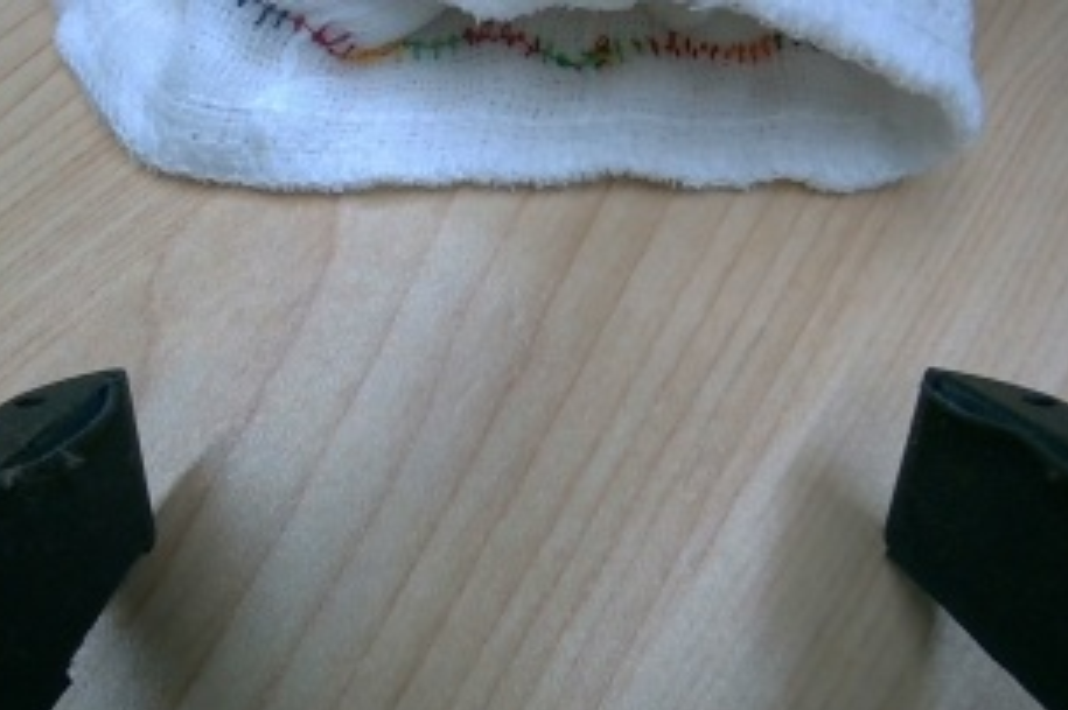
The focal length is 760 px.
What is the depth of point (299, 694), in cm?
8.8
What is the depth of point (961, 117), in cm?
10.2
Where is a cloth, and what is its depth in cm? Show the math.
Pixel: (271, 96)
Edge pixels: (89, 96), (978, 96)
Apparent size = 978 - 89 = 889 px
True size ≈ 13.0 cm
Distance = focal length × true size / apparent size = 760 × 13.0 / 889 = 11.1 cm
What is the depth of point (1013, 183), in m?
0.118
